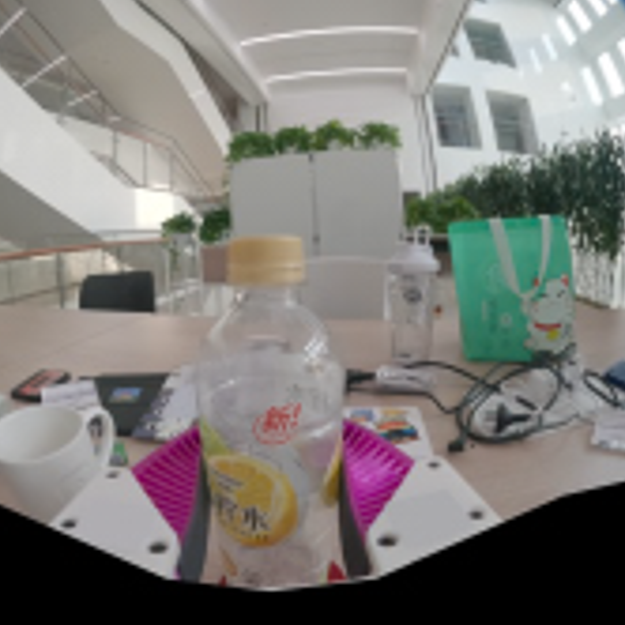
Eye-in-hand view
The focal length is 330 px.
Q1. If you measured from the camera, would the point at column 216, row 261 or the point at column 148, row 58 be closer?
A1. the point at column 216, row 261

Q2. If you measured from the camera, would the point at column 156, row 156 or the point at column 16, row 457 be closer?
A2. the point at column 16, row 457

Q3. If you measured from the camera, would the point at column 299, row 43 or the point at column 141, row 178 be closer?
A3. the point at column 141, row 178

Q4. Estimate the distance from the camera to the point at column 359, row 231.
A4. 2.80 m

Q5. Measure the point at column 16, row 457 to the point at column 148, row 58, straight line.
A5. 6.42 m

